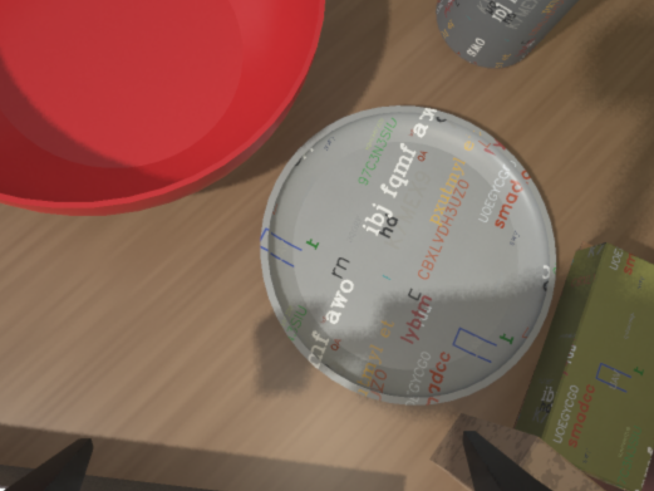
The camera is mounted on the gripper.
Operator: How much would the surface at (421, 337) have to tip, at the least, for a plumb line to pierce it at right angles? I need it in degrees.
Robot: Approx. 0 deg.
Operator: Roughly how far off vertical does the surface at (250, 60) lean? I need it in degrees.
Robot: Approx. 55 deg.
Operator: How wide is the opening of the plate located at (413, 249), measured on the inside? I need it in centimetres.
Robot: Approx. 12.6 cm.
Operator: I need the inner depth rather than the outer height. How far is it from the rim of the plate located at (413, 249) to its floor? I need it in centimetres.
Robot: Approx. 0.7 cm.
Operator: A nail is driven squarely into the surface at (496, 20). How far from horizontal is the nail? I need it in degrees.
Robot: Approx. 0 deg.
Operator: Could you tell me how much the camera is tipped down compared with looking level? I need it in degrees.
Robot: Approx. 76 deg.
